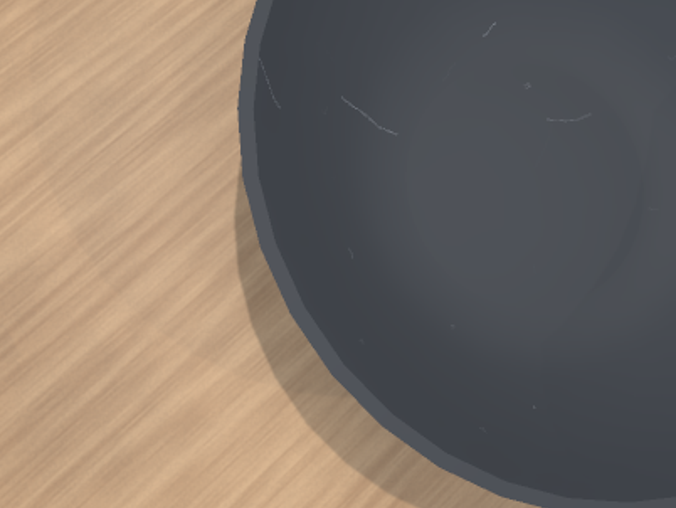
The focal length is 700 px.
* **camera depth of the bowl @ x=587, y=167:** 190 millimeters
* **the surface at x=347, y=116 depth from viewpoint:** 172 millimeters
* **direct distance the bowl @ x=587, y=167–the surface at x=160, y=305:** 116 millimeters
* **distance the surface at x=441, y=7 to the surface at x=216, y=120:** 63 millimeters
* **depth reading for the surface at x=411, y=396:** 144 millimeters
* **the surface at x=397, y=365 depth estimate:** 151 millimeters
